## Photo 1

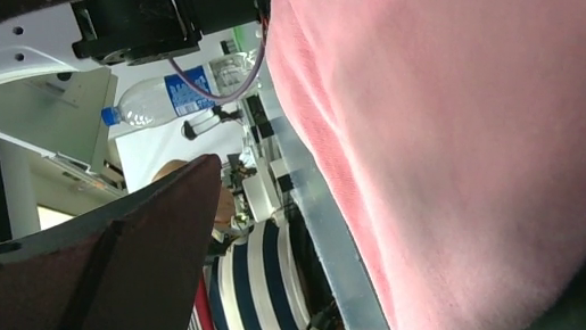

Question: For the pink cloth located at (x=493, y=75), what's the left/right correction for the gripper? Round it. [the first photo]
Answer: 3 cm right.

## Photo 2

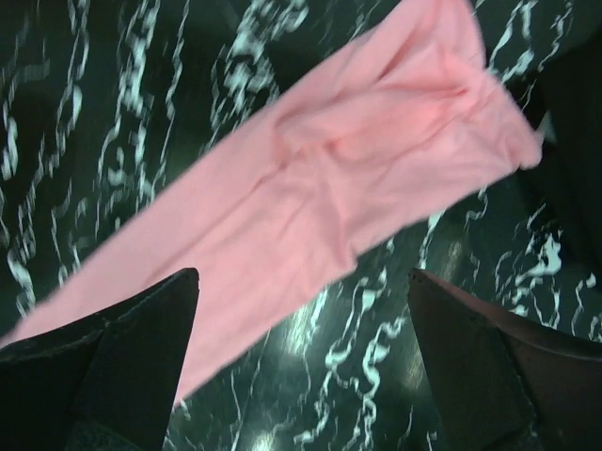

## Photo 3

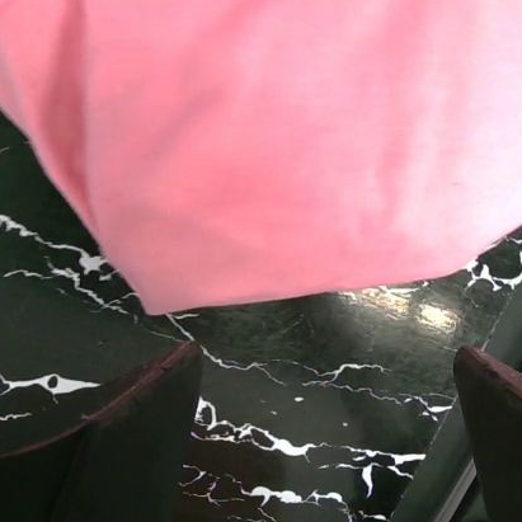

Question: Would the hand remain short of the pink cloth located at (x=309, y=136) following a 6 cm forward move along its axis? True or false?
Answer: True.

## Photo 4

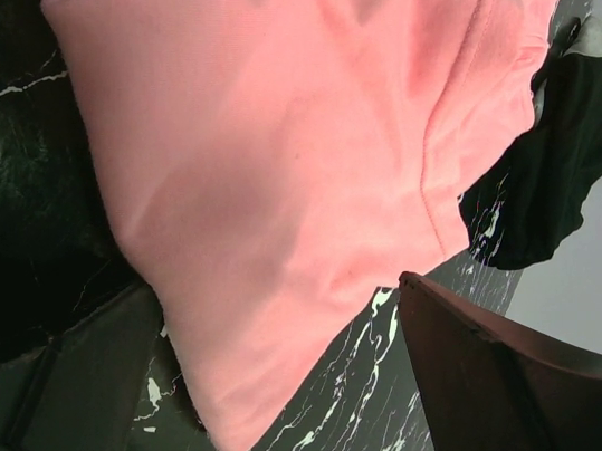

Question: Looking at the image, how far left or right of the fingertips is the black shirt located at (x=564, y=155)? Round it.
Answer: 29 cm right.

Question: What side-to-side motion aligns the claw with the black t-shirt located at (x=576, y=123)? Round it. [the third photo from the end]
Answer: 23 cm right.

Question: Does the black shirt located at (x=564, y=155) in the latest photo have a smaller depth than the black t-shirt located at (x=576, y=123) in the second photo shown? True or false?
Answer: False.

